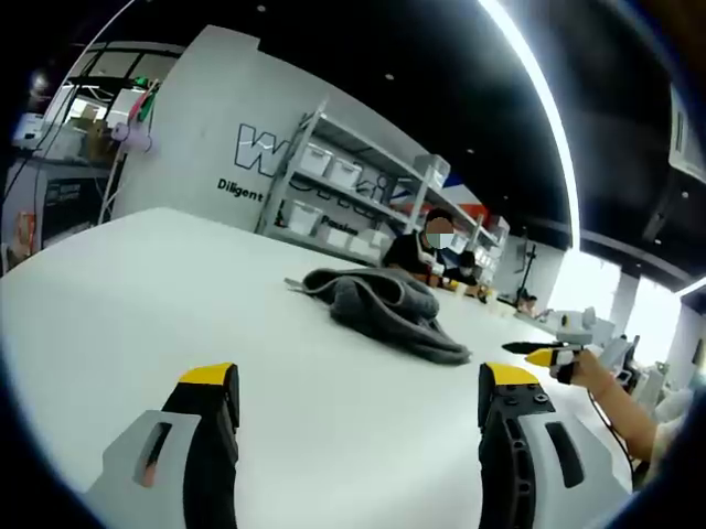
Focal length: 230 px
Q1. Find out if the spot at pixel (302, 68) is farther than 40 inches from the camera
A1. Yes

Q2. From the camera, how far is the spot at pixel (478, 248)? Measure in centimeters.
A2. The camera is 368.7 centimeters from the spot at pixel (478, 248).

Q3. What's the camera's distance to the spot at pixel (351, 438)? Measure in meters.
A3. It's roughly 0.130 meters from the lens.

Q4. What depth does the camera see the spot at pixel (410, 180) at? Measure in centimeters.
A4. Around 284.4 centimeters.

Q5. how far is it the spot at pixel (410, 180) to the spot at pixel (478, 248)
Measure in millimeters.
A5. That's roughly 1834 millimeters.

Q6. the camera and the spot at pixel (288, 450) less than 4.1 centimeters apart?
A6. No

